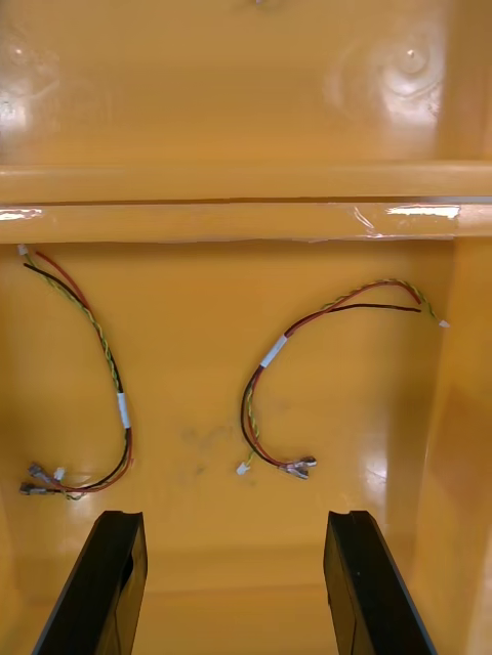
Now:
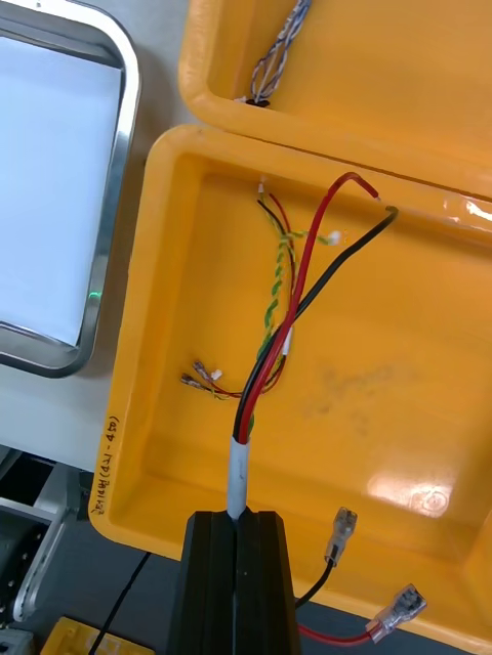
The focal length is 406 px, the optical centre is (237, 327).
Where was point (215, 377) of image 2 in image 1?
[59, 476]
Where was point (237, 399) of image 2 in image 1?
[96, 493]
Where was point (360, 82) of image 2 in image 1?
[87, 93]
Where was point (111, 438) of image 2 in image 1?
out of view
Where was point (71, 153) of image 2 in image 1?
out of view
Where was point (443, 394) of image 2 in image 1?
[321, 414]
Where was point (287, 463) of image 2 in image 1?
[183, 540]
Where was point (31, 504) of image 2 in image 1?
out of view
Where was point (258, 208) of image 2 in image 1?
[29, 272]
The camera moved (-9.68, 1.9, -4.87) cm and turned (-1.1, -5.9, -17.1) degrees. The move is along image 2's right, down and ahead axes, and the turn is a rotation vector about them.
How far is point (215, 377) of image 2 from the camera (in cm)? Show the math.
Match in image 1: (59, 476)
Lens distortion: small
With the camera's turn undone = (59, 476) rotated by (1.1, 5.9, 17.1) degrees = (75, 411)
Disparity in x = 75 - 215 = -140 px
Pixels from centre = 75 - 237 = -162 px
Depth = (focal length × move right - pixels from centre × move ahead) / disparity = (406 × (-9.68) - (-162) × (-4.87)) / (-140) = (-3930.08 - 788.94) / (-140) = -4719.02 / (-140) = 33.7 cm
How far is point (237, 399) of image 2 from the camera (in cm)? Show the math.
Match in image 1: (96, 493)
Lens distortion: small
With the camera's turn undone = (96, 493) rotated by (1.1, 5.9, 17.1) degrees = (102, 438)
Disparity in x = 102 - 237 = -135 px
Pixels from centre = 102 - 237 = -135 px
Depth = (focal length × move right - pixels from centre × move ahead) / disparity = (406 × (-9.68) - (-135) × (-4.87)) / (-135) = (-3930.08 - 657.45) / (-135) = -4587.53 / (-135) = 34.0 cm
